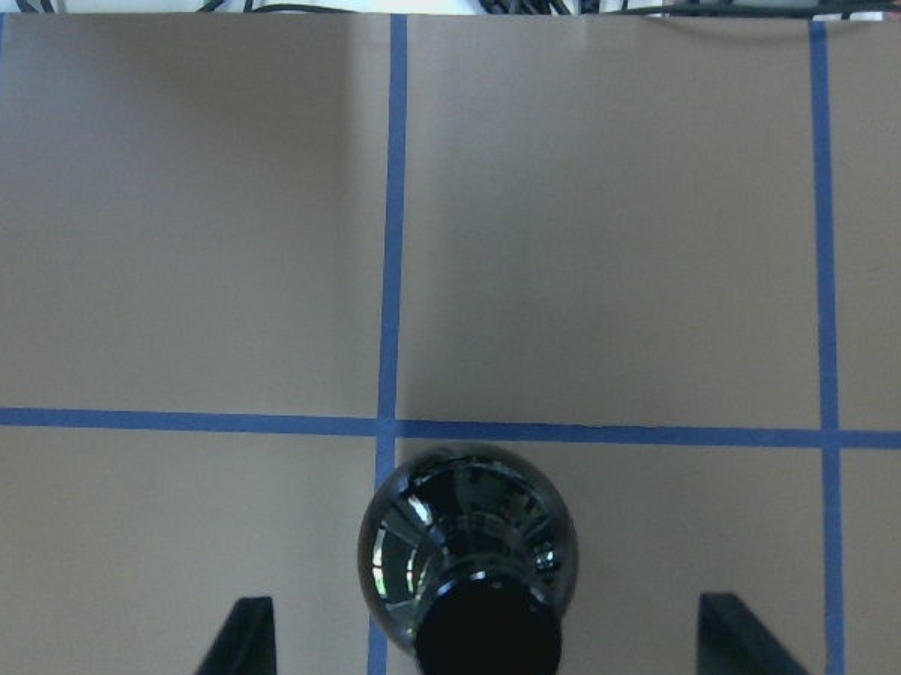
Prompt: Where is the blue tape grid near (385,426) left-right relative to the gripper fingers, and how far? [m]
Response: 0.036 to the left

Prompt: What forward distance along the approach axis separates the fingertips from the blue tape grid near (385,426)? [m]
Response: 0.220

